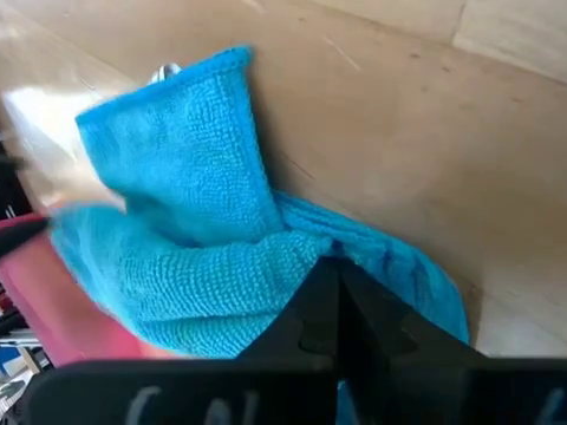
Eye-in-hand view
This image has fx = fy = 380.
Give the depth of the spot at pixel [487, 54] relative to the camera. Report lengths in m. Tell me briefly.
Answer: Around 0.064 meters.
Give me the depth of the spot at pixel [421, 269]. Report lengths in m. Tell me briefly.
Answer: Looks like 0.091 meters.
Where along the depth axis is the spot at pixel [317, 50], counting from the camera, in m? Answer in a sentence.
Answer: I'd say 0.090 meters.
